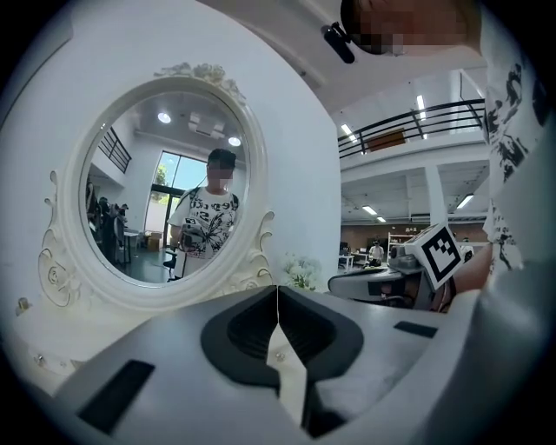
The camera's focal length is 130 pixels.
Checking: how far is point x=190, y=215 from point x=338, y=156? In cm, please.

100.7 cm

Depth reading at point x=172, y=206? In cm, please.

26.8 cm

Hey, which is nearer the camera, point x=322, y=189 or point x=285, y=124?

point x=285, y=124

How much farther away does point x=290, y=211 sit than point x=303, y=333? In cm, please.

42.1 cm

